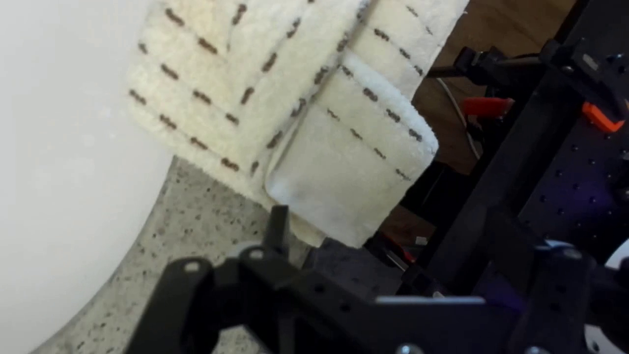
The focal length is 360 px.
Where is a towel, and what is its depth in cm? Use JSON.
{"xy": [273, 81], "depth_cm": 16.4}
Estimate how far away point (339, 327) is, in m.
0.078
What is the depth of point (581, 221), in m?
0.332
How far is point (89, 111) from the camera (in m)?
0.190
